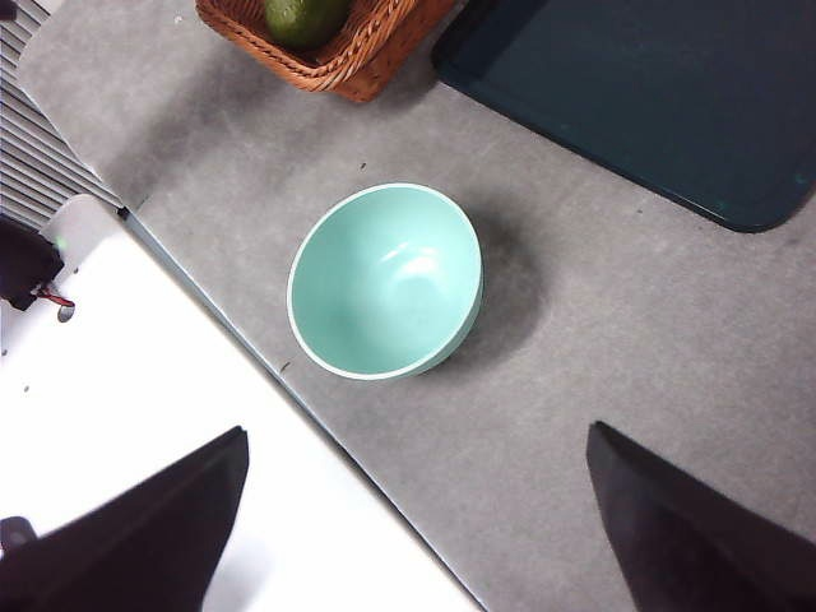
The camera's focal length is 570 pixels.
* **the teal bowl located at [384, 296] distance along gripper axis (inches):** 10
* **lateral move to align with the teal bowl located at [384, 296] (inches):** left 1
